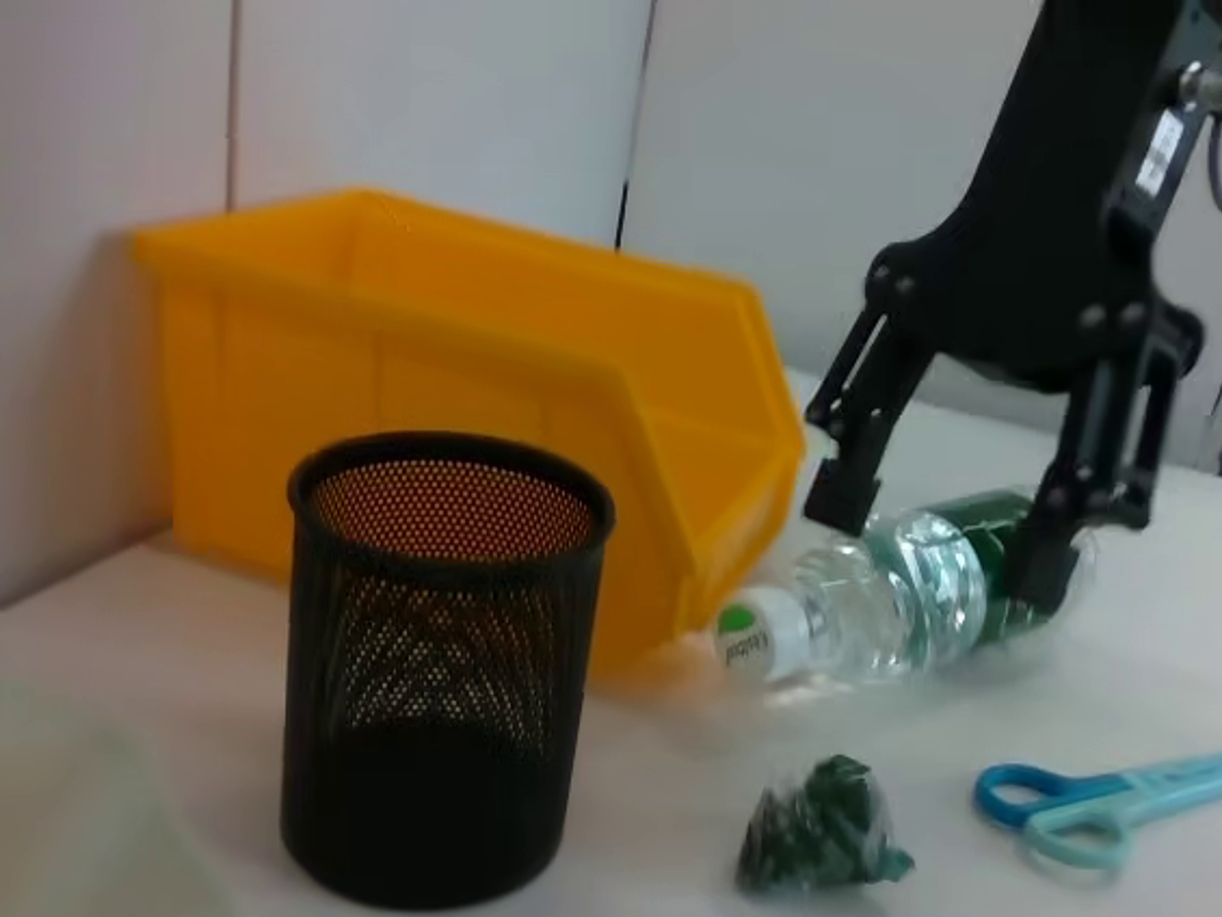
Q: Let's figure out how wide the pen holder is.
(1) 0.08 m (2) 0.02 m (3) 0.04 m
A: (1)
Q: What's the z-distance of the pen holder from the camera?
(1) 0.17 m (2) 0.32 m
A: (2)
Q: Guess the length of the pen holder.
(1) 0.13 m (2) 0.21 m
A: (1)
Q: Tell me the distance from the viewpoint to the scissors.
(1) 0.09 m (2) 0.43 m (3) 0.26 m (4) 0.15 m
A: (2)
